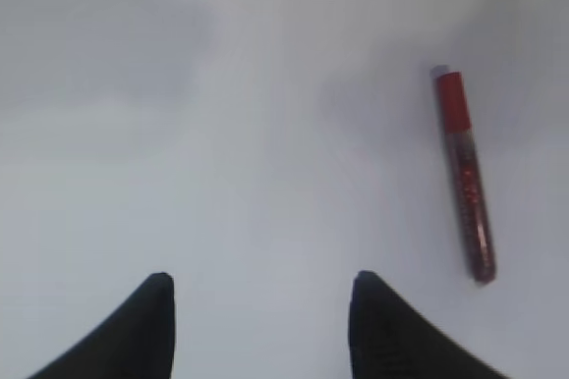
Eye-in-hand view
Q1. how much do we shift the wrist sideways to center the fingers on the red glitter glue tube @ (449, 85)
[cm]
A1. right 10.4

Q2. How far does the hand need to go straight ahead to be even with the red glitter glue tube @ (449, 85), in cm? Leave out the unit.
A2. 16.9

